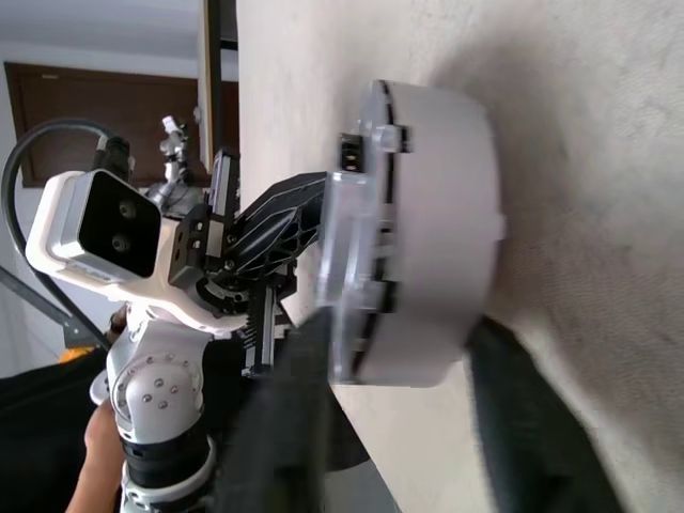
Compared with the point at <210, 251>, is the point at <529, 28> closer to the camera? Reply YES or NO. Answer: YES.
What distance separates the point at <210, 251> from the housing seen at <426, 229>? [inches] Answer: 5.1 inches.
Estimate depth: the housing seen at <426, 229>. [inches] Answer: 3.4 inches.
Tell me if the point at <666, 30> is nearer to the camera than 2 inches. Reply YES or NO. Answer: NO.
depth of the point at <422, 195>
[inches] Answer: 3.2 inches.
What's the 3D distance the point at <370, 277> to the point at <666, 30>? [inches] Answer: 2.7 inches.
